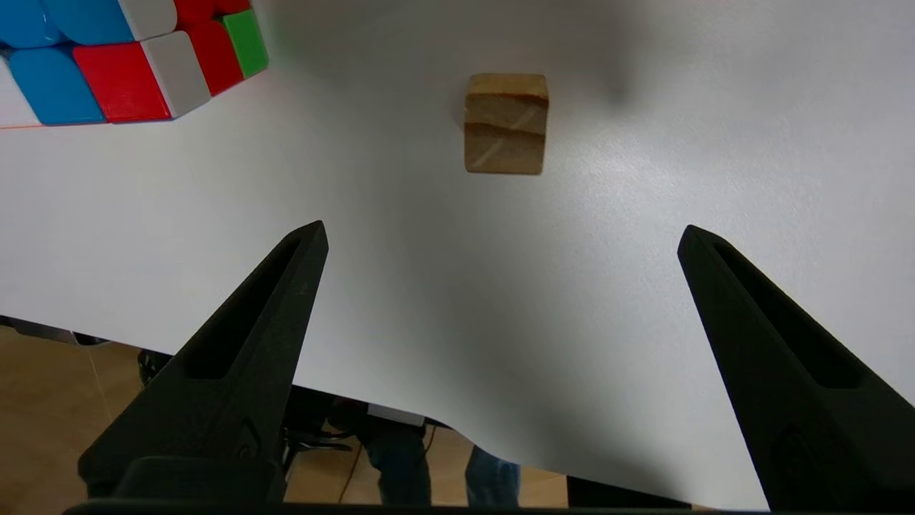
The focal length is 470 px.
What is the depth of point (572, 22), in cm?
14.8
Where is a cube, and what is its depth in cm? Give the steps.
Location: (506, 126)
Opposite edges: (464, 122), (546, 125)
Apparent span = sqrt((546 - 464)^2 + (125 - 122)^2) = 82 px
Physical span ≈ 2.4 cm
Depth = focal length * physical span / apparent span = 470 * 2.4 / 82 = 13.8 cm
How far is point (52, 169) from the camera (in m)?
0.192
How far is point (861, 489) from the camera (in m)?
0.065
